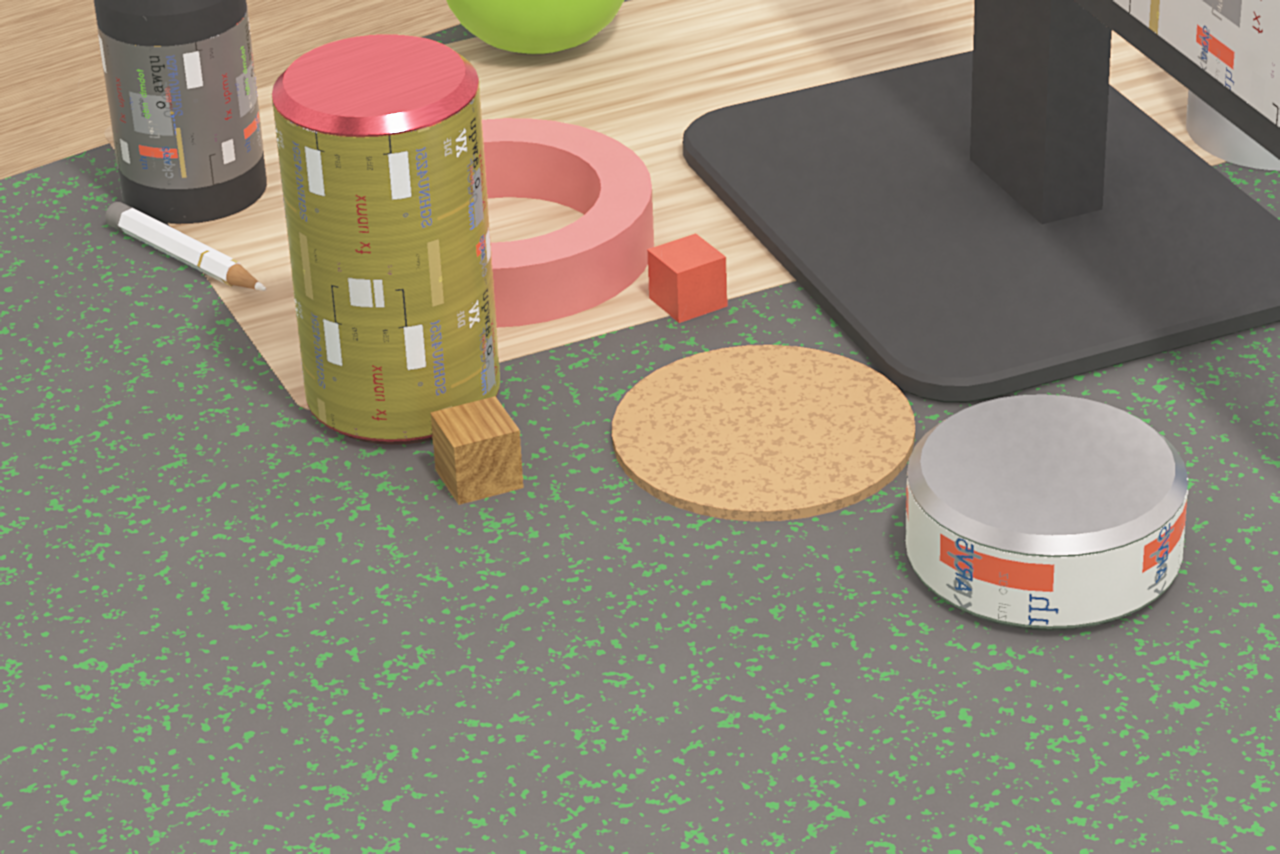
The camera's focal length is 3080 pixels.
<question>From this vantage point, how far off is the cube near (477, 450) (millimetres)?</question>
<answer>About 984 millimetres</answer>
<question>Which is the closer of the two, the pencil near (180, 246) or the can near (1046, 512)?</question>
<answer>The can</answer>
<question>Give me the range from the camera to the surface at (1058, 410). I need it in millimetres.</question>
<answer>About 962 millimetres</answer>
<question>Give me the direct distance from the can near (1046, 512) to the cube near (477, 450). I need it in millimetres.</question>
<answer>About 186 millimetres</answer>
